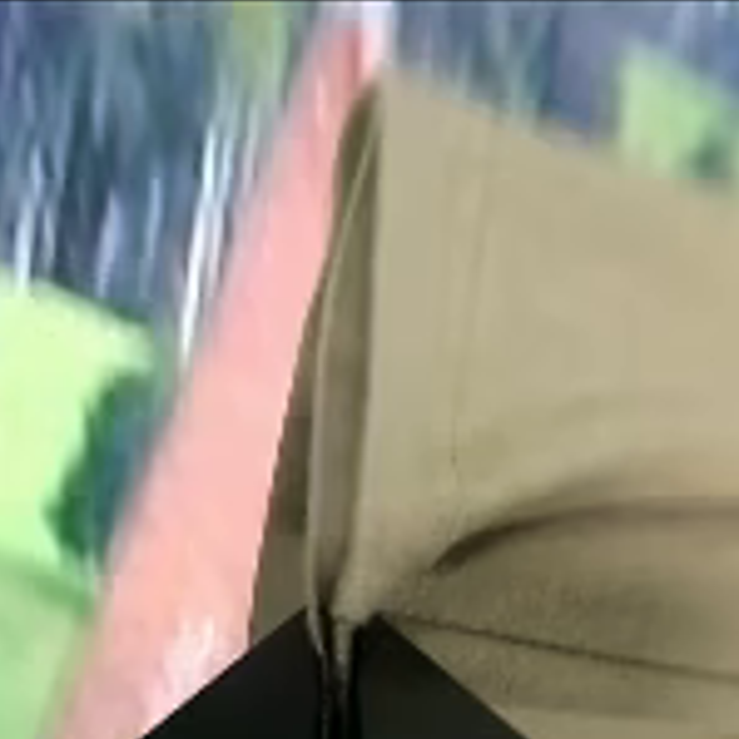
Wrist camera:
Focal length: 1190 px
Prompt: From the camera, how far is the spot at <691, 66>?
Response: 28.2 cm

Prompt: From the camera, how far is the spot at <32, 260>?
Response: 24.7 cm

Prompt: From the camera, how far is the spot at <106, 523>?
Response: 25.3 cm

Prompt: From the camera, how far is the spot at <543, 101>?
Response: 27.3 cm

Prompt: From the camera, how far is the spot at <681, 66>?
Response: 28.1 cm

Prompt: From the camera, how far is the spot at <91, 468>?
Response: 25.2 cm

